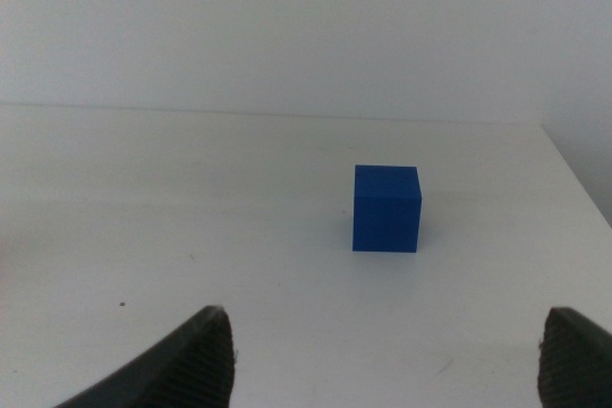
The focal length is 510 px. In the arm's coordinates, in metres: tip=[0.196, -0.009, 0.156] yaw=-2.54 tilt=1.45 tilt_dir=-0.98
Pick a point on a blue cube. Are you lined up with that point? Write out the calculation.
Blue cube: at (387, 205)
Spot straight below the gripper: below the image
Error right in the image: about 0.016 m
Error up in the image: about 0.246 m
Image right, in the arm's axes = (cos(yaw), sin(yaw)) = (cos(-2.54), sin(-2.54)) = (-0.824, -0.566)
Image up, in the arm's axes = (-sin(yaw), cos(yaw)) = (0.566, -0.824)
Move = error right * image right + error up * image up = 0.016 * (-0.824, -0.566) + 0.246 * (0.566, -0.824) = (0.126, -0.212) m
Target = tip + move = (0.196, -0.009) + (0.126, -0.212) = (0.322, -0.221) m
Length of the move = sqrt(0.126^2 + (-0.212)^2) = 0.247 m
Lined up (within 0.02 m)? 0.247 >= 0.02, so no
